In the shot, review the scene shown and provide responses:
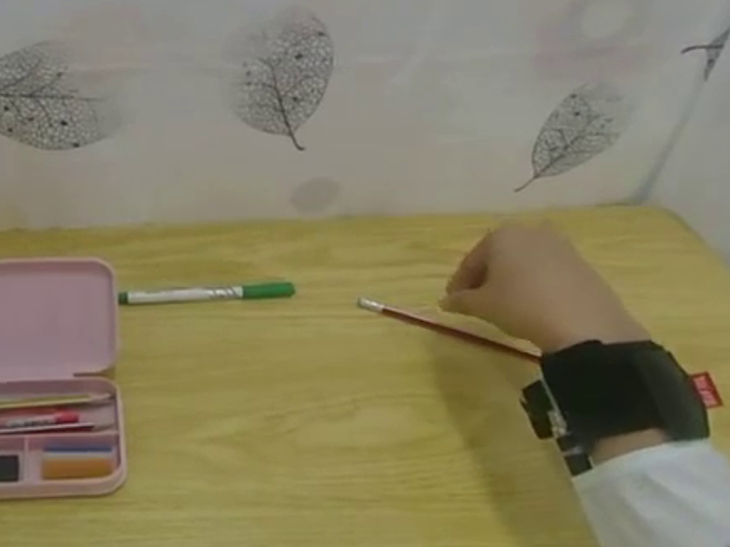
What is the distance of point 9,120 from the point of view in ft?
1.818

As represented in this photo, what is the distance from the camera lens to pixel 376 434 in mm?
577

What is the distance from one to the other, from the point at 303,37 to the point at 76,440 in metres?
0.350

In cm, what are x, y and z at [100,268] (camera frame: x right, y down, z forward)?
(-18.1, -0.3, 53.3)

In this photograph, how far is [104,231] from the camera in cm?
66.6

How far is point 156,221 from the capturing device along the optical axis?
0.685 meters

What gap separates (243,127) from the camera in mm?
620

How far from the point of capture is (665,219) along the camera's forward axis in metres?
0.821

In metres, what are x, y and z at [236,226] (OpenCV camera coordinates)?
(-0.111, -0.047, 0.704)

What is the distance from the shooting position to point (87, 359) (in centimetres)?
53.1

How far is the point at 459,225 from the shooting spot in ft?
2.486

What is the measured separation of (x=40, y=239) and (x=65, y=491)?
0.267 metres

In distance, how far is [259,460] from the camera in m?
0.538

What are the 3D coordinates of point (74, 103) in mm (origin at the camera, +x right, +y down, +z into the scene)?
(-213, -143, 562)

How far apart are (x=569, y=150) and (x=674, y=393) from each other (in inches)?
13.38
